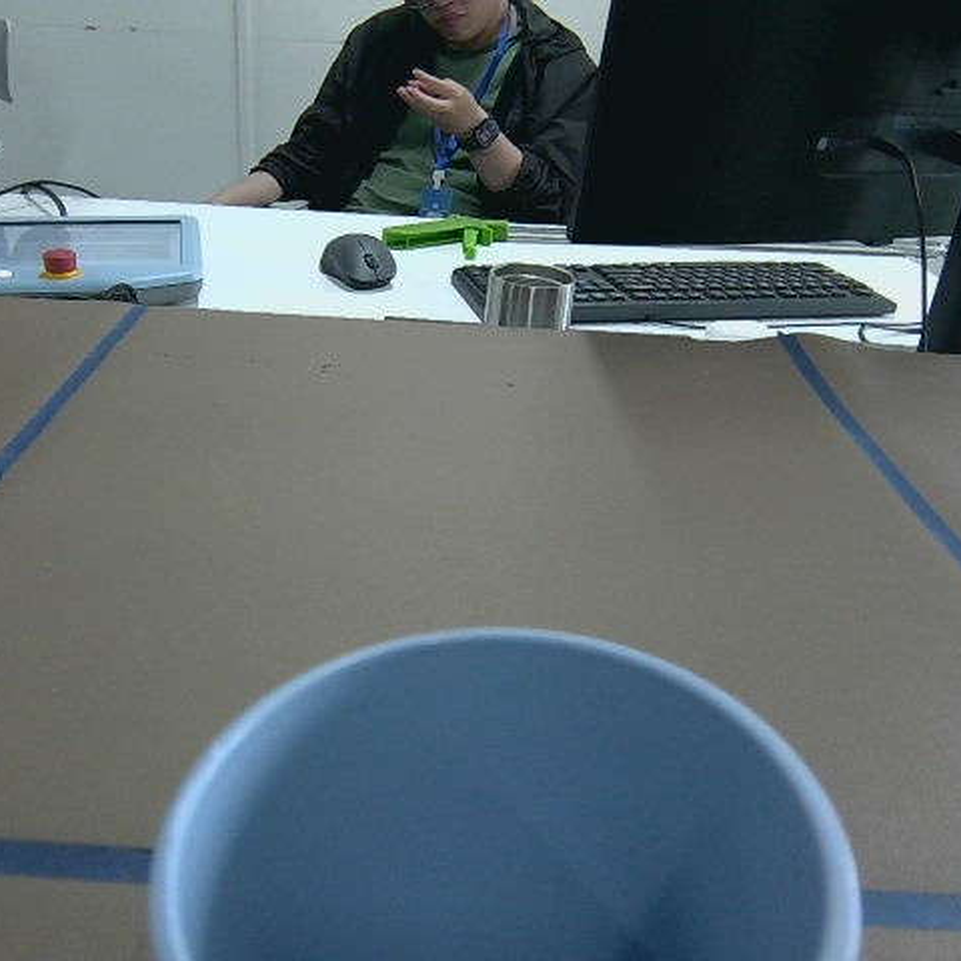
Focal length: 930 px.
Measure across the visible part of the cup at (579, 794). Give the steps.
Actual size: about 9.1 cm
Edges: (179, 794), (823, 794)
Size in pixels = 823 - 179 = 644 px
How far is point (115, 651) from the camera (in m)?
0.296
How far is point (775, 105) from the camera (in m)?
0.611
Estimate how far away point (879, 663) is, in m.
0.311
